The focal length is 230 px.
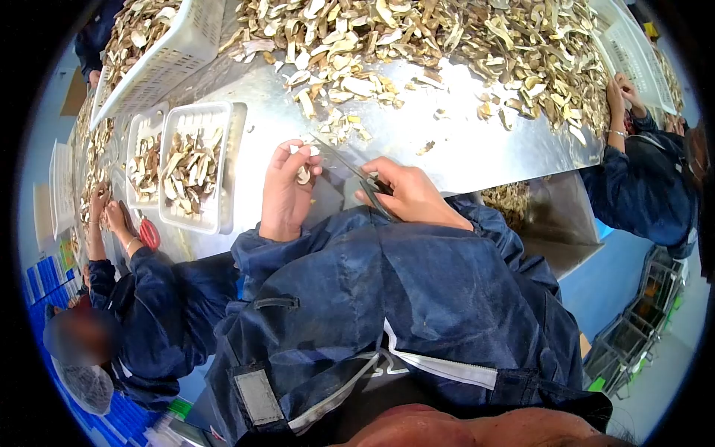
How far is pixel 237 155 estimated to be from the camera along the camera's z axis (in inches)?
14.47

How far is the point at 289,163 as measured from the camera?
0.293m

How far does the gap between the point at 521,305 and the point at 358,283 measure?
14.8 cm

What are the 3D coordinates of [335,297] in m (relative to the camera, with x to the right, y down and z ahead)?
(-0.031, 0.064, 0.194)

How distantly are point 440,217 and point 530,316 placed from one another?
0.559 feet

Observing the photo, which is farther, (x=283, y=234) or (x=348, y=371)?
(x=283, y=234)

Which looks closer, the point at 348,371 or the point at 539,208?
the point at 348,371

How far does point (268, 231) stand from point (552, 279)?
0.440m

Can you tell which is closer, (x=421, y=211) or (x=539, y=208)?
(x=421, y=211)

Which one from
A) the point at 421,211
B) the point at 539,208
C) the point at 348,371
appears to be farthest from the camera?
the point at 539,208

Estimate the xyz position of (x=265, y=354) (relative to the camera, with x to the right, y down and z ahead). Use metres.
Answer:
(-0.101, 0.125, 0.177)

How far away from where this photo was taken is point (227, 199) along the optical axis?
38.2 centimetres

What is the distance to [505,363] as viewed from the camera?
5.17 inches

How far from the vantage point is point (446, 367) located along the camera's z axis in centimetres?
13.3

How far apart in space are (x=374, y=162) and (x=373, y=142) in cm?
8.0

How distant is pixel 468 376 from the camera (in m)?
0.123

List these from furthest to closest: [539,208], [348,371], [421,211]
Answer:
[539,208], [421,211], [348,371]

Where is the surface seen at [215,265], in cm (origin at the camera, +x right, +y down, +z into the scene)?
(-51.1, 13.4, 62.3)

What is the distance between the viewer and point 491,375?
4.58 inches

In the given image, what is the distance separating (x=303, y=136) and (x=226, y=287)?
1.769 feet

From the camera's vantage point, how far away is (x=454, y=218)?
0.298 metres

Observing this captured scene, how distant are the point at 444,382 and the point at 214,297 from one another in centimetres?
70.3

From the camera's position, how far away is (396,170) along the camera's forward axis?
0.944 feet
